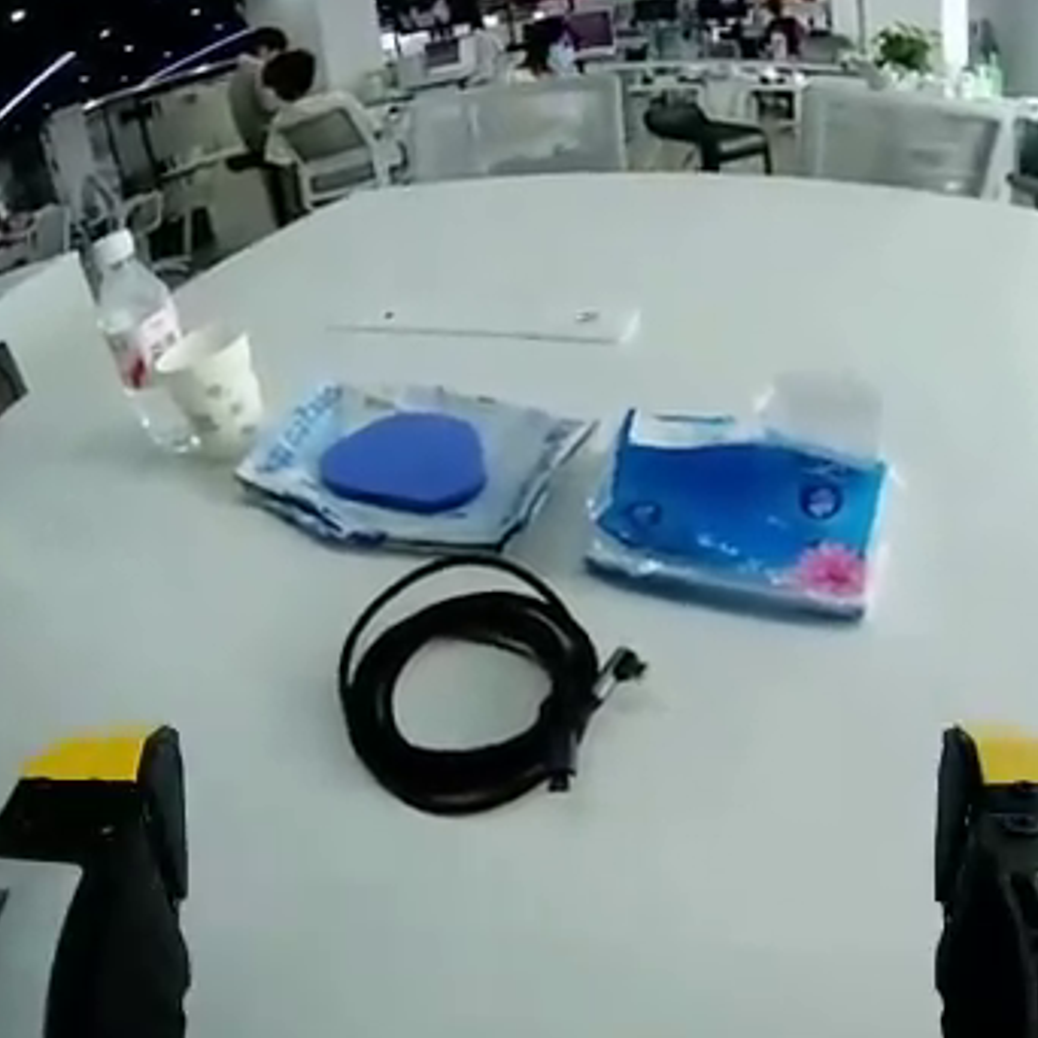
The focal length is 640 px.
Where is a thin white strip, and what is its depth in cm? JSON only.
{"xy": [487, 323], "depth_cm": 56.3}
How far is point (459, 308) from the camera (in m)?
0.601
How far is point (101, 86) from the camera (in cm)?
425.3
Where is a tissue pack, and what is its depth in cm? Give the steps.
Pixel: (742, 508)
Edge pixels: (721, 596), (754, 423)
Apparent size = sqrt((754 - 721)^2 + (596 - 423)^2) = 176 px
True size ≈ 8.2 cm
Depth = focal length * true size / apparent size = 640 * 8.2 / 176 = 29.8 cm
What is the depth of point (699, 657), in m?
0.263
